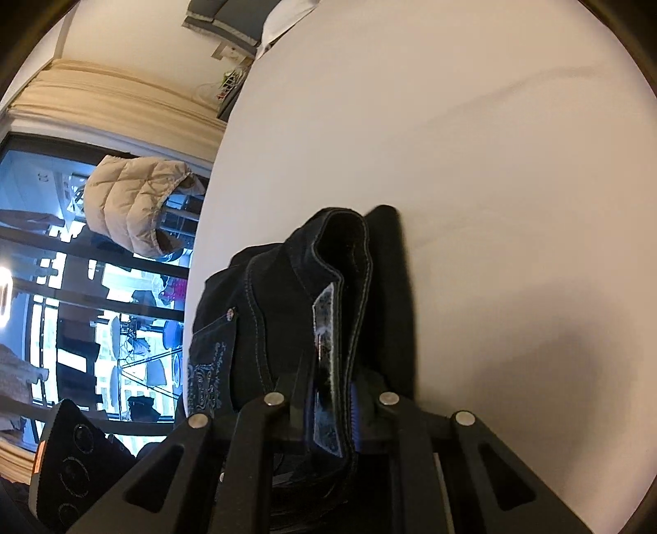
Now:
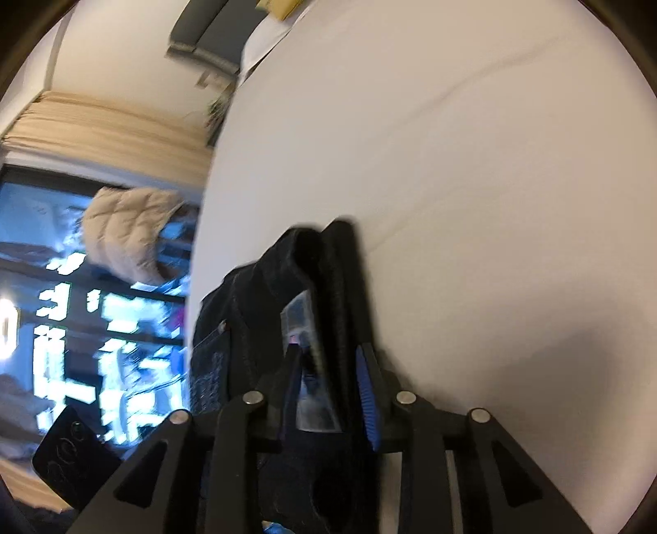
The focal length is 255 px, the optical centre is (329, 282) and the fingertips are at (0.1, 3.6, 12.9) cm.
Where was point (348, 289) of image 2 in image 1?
[383, 287]
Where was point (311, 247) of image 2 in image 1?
[347, 233]
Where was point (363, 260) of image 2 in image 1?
[406, 254]
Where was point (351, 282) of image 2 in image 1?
[388, 279]
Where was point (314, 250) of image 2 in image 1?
[351, 237]
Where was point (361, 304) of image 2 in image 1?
[401, 304]
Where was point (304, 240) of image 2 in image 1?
[338, 226]
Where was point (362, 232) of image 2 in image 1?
[404, 225]
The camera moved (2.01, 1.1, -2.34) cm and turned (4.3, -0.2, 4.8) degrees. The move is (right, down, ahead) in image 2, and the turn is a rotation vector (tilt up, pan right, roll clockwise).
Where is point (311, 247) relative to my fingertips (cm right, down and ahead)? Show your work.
In image 1: (347, 233)
Lens distortion: small
Corrected for the turn = (347, 233) rotated by (-4.3, 0.2, -4.8) degrees = (344, 251)
Shift in x = 344 - 311 = 33 px
Pixels from centre = 344 - 329 = 15 px
Depth = (focal length * move right - pixels from centre * move ahead) / shift = (255 * 2.01 - 15 * (-2.34)) / 33 = (512.55 - (-35.1)) / 33 = 547.65 / 33 = 16.6 cm
Right of the camera = (x - centre x) * depth / focal length = (311 - 329) * 16.6 / 255 = -1.2 cm
Down from the camera = (y - centre y) * depth / focal length = (247 - 282) * 16.6 / 255 = -2.3 cm
From the fingertips = (right, down, depth) - fingertips = (-1.2, -2.3, 16.6) - (0.1, 3.6, 12.9) = (-1.3, -5.9, 3.7) cm
Between the fingers? no
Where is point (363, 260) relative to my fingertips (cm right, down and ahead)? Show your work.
In image 1: (406, 254)
Lens distortion: small
Corrected for the turn = (406, 254) rotated by (-4.3, 0.2, -4.8) degrees = (405, 267)
Shift in x = 405 - 363 = 42 px
Pixels from centre = 405 - 329 = 76 px
Depth = (focal length * move right - pixels from centre * move ahead) / shift = (255 * 2.01 - 76 * (-2.34)) / 42 = (512.55 - (-177.84)) / 42 = 690.39 / 42 = 16.4 cm
Right of the camera = (x - centre x) * depth / focal length = (363 - 329) * 16.4 / 255 = 2.2 cm
Down from the camera = (y - centre y) * depth / focal length = (260 - 282) * 16.4 / 255 = -1.4 cm
From the fingertips = (right, down, depth) - fingertips = (2.2, -1.4, 16.4) - (0.1, 3.6, 12.9) = (2.1, -5.0, 3.5) cm
Between the fingers? no
